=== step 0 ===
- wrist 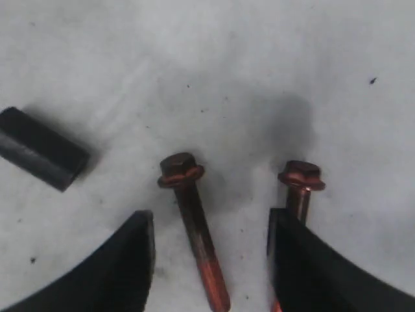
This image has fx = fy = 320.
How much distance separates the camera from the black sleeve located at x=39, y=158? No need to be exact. 5 in
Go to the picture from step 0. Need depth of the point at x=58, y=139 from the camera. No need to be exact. 5 in
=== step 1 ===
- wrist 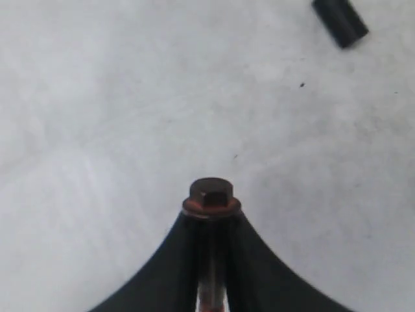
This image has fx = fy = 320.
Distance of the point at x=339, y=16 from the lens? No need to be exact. 9 in
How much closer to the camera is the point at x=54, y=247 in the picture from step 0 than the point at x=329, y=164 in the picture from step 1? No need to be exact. 3 in
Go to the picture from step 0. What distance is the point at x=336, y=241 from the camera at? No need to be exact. 7 in
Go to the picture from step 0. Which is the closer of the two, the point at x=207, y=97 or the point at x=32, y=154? the point at x=32, y=154
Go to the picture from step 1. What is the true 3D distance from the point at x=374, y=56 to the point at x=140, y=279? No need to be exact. 9 in
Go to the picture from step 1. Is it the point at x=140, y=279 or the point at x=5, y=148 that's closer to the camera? the point at x=140, y=279
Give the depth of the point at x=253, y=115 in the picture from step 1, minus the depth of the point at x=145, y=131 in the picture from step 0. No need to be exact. 3 in
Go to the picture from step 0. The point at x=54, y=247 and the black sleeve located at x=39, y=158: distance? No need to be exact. 2 in
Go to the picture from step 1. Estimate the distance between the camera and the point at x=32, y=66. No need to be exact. 9 in
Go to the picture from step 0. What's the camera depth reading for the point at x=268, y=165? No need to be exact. 6 in
